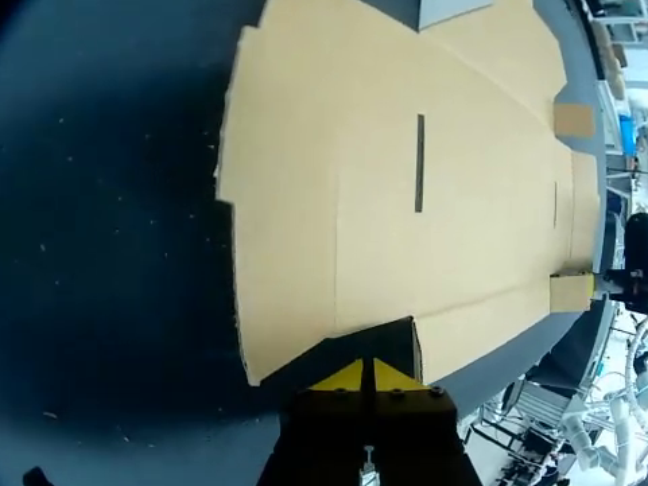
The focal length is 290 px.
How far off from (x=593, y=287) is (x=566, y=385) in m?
1.04

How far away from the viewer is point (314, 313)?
0.10 metres

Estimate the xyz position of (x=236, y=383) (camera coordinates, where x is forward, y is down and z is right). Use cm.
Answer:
(8.7, 4.8, -3.2)

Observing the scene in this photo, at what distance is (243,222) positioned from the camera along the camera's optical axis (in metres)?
0.09

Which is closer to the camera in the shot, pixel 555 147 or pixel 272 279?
pixel 272 279

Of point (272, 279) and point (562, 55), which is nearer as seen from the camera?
point (272, 279)

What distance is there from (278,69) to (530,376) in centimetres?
137.3

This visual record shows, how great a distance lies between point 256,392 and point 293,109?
0.324ft

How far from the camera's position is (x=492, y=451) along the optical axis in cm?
193.9

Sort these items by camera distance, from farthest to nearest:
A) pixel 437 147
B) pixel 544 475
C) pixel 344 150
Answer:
pixel 544 475 > pixel 437 147 > pixel 344 150

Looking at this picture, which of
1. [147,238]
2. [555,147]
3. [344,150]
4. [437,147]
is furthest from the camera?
[555,147]

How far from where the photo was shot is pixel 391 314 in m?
0.12

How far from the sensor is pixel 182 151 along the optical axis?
0.07m

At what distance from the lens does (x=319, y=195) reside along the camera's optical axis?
9.6 centimetres

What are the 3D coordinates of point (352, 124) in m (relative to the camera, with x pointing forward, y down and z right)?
(0.098, -0.044, 0.009)

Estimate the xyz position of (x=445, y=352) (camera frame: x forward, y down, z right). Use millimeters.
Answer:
(138, 61, 66)

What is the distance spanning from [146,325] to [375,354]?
9.0 centimetres

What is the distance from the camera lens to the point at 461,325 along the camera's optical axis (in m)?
0.14

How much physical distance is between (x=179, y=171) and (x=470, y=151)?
5.34 inches

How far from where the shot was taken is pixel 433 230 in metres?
0.12

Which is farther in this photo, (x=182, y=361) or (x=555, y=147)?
(x=555, y=147)

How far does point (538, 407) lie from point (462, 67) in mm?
1966

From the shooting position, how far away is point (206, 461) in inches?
3.21
